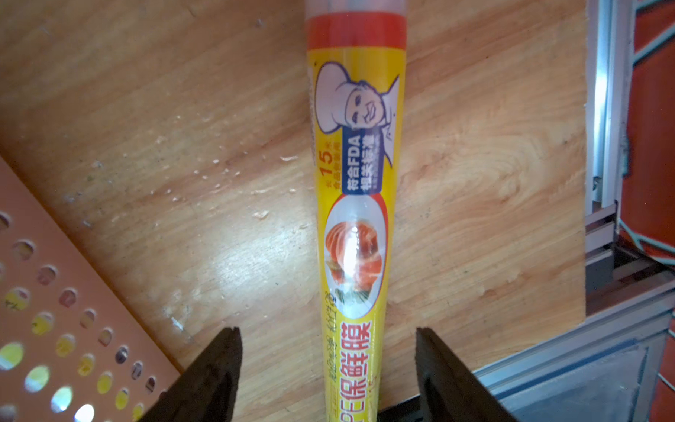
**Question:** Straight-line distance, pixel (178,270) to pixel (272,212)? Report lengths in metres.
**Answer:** 0.070 m

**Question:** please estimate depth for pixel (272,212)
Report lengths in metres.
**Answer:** 0.150 m

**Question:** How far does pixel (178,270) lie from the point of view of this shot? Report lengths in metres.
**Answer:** 0.157 m

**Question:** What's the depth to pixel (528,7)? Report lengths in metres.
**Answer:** 0.124 m

